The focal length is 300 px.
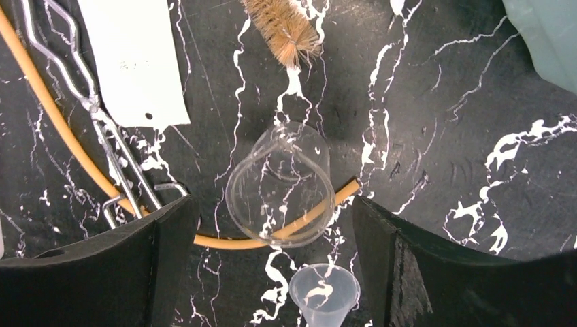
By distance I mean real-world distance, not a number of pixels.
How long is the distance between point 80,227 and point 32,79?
0.437 feet

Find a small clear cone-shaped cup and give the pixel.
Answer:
(326,289)

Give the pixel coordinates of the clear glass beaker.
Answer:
(279,184)

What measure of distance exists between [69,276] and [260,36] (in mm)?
167

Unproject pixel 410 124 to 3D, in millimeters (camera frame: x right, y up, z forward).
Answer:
(82, 28, 199)

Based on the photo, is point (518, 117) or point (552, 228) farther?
point (552, 228)

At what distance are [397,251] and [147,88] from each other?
0.193 m

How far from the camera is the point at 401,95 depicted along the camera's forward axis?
0.629ft

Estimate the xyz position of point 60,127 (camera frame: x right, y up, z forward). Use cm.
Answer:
(-17.5, 3.0, 22.3)

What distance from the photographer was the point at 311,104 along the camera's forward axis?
7.91 inches

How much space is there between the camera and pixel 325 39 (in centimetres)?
18.3

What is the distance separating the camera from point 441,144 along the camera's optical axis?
0.664ft

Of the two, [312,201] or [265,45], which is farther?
[312,201]

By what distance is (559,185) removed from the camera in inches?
8.06

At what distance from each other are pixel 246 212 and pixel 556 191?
0.746ft

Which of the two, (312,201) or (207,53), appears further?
(312,201)

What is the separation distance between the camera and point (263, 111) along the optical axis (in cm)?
20.7

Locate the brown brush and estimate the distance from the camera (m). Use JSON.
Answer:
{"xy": [282, 26], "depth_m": 0.172}

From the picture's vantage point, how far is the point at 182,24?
18.9cm

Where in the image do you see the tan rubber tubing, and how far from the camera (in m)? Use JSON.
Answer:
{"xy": [64, 134], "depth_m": 0.225}

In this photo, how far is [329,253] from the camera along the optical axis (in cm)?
25.1
